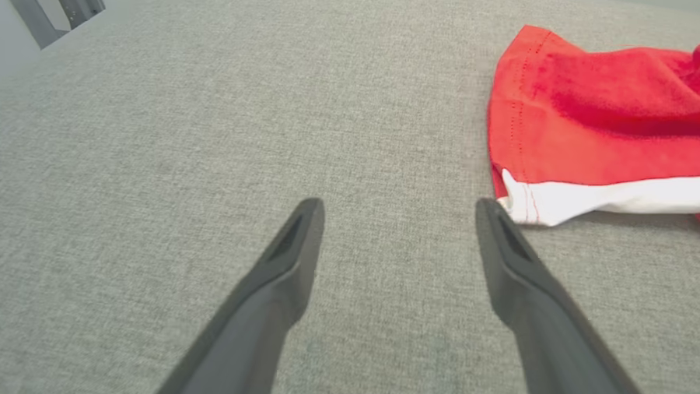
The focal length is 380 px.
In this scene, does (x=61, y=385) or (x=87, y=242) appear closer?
(x=61, y=385)

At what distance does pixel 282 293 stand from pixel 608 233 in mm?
146

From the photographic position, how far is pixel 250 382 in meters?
0.07

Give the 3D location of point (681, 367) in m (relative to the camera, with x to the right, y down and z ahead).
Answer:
(0.119, 0.062, 0.124)

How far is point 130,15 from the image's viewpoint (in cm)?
31.0

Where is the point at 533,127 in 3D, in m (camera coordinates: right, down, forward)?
(0.092, -0.035, 0.184)

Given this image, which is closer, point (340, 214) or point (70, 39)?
point (340, 214)

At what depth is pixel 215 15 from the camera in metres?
0.30

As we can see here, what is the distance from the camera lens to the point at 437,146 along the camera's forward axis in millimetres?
193

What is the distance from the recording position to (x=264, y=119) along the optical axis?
0.21 meters

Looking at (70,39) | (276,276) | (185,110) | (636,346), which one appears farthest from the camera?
(70,39)

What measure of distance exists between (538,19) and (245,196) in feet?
0.86

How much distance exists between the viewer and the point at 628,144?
0.17m

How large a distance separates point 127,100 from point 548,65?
0.782ft

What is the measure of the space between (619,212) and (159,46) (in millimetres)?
295

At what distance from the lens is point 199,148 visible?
20.1 cm

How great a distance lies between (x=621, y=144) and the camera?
174 mm

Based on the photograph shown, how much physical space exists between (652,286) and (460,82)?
14.6 centimetres

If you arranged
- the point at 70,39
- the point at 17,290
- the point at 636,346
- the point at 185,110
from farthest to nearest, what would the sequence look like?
the point at 70,39 → the point at 185,110 → the point at 17,290 → the point at 636,346

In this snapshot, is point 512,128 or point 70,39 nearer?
point 512,128

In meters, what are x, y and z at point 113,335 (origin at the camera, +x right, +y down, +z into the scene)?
(-0.087, 0.051, 0.148)

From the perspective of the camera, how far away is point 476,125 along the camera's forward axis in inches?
7.95
